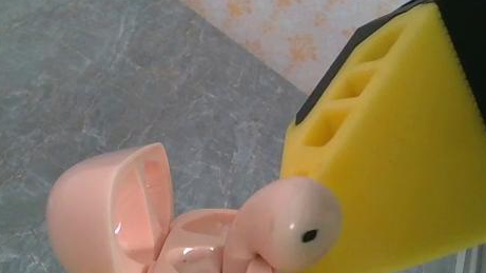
> If this photo were flipped top to bottom, would the lid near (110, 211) appear to the right or left of the pale pink earbud near (288, 225)?
left
> Dragging the mouse pointer from the lid to the pale pink earbud near (288, 225) in this image, which way would it move, right or left?
right
